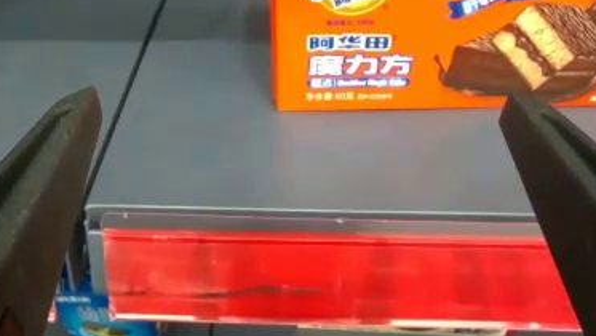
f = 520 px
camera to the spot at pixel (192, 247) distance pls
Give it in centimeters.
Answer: The spot at pixel (192, 247) sits about 22.4 cm away.
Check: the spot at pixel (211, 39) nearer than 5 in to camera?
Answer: No.
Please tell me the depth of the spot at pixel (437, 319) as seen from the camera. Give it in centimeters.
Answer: It's roughly 23.6 cm from the lens.
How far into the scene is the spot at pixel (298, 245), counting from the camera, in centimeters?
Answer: The spot at pixel (298, 245) sits about 22.4 cm away.
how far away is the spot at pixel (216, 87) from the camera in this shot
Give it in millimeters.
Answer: Roughly 286 mm.
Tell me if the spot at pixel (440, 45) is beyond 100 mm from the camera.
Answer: Yes.
